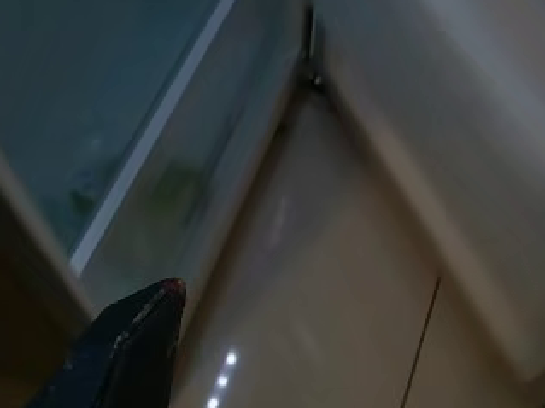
The depth of the spot at (x=275, y=190) is 82 centimeters.
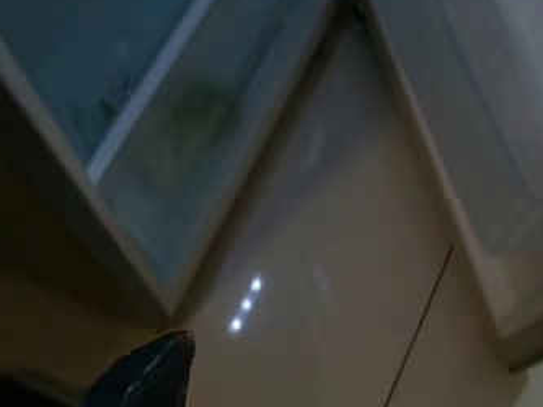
The depth of the spot at (x=121, y=388) is 9 centimeters.
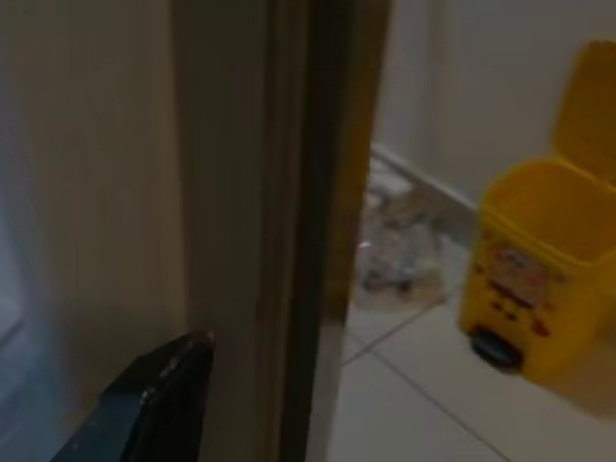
The depth of the spot at (x=439, y=387) is 98 centimeters.
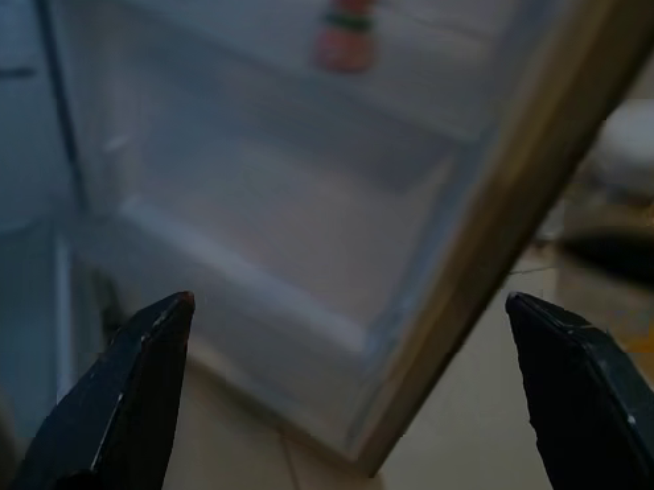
The depth of the spot at (x=604, y=338) is 9 centimeters.
